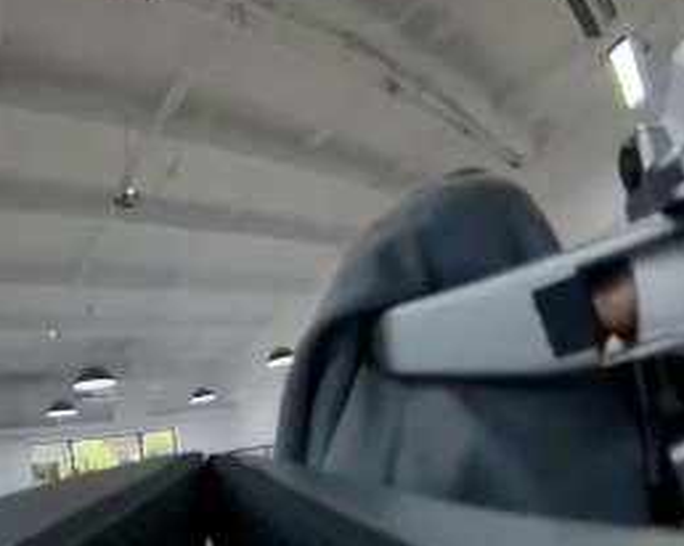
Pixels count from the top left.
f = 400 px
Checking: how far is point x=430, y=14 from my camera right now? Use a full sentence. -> The camera sees point x=430, y=14 at a depth of 2.712 metres.
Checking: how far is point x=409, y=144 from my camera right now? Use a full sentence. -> The camera sees point x=409, y=144 at a depth of 4.405 metres.
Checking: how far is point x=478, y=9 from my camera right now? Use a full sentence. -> The camera sees point x=478, y=9 at a depth of 2.809 metres.
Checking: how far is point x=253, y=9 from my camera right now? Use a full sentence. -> The camera sees point x=253, y=9 at a depth of 1.982 metres.
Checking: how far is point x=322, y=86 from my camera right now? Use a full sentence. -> The camera sees point x=322, y=86 at a depth of 3.128 metres.
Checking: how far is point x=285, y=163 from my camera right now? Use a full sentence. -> The camera sees point x=285, y=163 at a depth of 3.650 metres.
